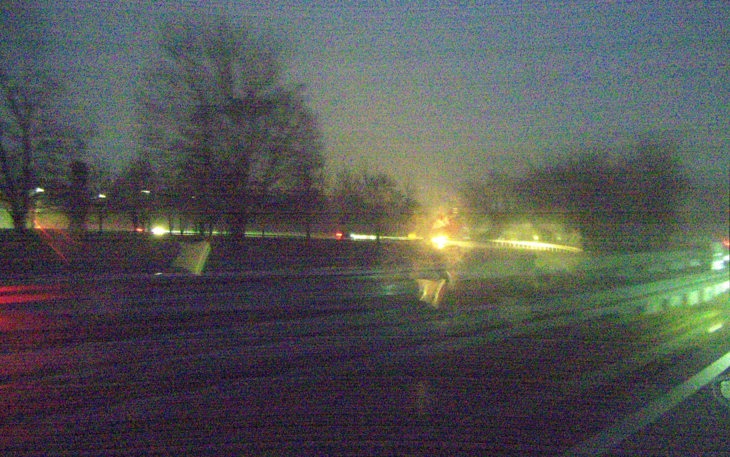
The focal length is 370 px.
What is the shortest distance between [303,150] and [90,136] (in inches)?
578

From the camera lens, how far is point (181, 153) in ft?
68.7

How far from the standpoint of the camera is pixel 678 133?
95.5 feet

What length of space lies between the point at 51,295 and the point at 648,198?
36673mm

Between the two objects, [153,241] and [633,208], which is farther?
[153,241]

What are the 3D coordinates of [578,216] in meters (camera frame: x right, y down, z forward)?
(27.01, -1.76, 47.95)

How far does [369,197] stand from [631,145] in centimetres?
3142

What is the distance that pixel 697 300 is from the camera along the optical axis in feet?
29.5

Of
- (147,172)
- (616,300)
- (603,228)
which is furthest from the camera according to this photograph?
(603,228)

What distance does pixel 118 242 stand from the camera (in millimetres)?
38667

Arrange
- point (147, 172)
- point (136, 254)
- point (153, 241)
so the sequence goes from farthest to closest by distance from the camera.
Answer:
point (153, 241)
point (136, 254)
point (147, 172)

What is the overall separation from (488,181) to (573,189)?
26.2 meters

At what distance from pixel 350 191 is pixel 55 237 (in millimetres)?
35323

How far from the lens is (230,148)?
24.7m

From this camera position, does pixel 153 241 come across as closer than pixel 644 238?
No

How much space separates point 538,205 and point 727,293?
145 ft

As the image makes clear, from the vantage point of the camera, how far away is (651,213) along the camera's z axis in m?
30.0

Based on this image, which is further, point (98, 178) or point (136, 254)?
point (136, 254)

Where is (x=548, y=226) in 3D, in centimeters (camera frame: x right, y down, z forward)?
(2616, -71, 5408)

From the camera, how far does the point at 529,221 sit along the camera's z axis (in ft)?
184

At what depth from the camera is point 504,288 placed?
9317 millimetres

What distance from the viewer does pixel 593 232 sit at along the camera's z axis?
40.3 metres

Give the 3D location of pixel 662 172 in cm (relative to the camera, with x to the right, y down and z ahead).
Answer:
(2371, -453, 3011)
